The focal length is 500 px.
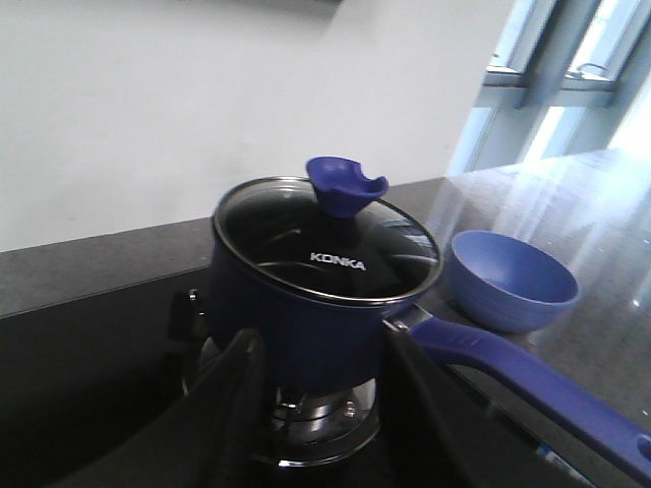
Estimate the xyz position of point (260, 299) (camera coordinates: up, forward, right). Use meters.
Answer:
(-0.046, 0.307, -0.040)

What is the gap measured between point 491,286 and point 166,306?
330 millimetres

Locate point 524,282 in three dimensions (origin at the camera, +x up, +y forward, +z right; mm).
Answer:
(-73, 628, 247)

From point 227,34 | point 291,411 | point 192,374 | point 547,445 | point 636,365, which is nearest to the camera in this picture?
point 291,411

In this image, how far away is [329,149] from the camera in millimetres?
725

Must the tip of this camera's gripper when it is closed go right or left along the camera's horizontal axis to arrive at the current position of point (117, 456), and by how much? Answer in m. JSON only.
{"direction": "left", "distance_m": 0.027}

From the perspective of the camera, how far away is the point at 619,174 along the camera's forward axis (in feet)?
4.292

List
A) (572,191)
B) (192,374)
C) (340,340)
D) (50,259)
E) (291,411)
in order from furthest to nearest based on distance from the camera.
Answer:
(572,191), (50,259), (192,374), (291,411), (340,340)

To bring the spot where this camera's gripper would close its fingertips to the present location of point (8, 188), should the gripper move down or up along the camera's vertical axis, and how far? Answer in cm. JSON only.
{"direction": "up", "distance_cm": 6.5}

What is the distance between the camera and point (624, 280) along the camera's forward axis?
768mm

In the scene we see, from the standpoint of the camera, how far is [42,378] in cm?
37.8

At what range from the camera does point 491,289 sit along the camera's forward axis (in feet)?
1.737

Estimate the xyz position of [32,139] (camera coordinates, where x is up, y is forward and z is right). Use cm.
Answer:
(7.5, 45.0, -26.2)

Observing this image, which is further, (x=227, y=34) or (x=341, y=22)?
(x=341, y=22)

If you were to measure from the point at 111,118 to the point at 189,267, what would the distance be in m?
0.168

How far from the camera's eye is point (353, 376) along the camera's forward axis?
1.110ft

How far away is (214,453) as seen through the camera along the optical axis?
0.071 metres

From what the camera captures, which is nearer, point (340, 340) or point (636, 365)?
point (340, 340)

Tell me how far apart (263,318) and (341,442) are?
0.126 meters

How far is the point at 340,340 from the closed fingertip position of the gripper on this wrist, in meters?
0.200

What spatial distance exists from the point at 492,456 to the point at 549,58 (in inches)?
70.29

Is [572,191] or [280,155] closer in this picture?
[280,155]

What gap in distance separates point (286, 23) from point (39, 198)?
1.046 ft

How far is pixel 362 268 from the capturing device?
31.9 centimetres

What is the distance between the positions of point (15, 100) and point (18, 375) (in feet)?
0.740

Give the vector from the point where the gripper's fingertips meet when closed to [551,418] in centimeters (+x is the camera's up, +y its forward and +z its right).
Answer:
(-6.2, 13.1, 11.0)

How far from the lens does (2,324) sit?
410mm
